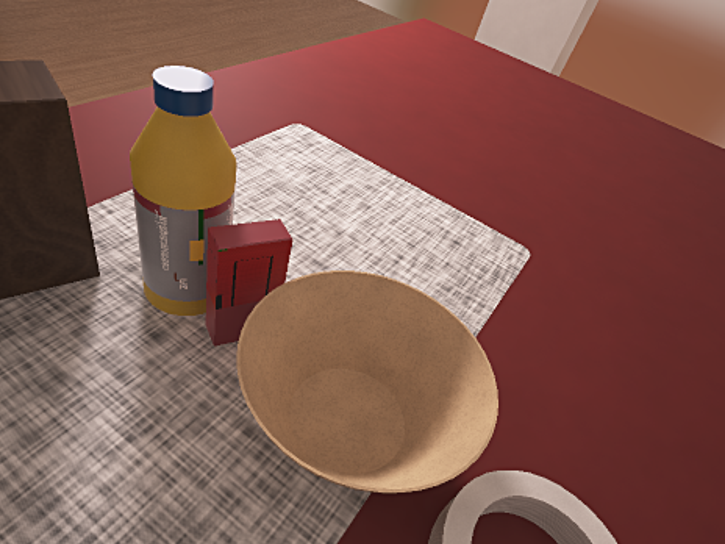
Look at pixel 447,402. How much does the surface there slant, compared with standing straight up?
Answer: approx. 31°
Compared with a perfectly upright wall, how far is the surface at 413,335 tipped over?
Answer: approx. 30°
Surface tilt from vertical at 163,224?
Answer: approx. 0°
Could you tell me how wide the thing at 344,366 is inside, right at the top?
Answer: approx. 14.3 centimetres
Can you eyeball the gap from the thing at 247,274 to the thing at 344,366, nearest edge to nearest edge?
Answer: approx. 0.8 centimetres
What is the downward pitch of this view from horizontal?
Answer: approx. 40°
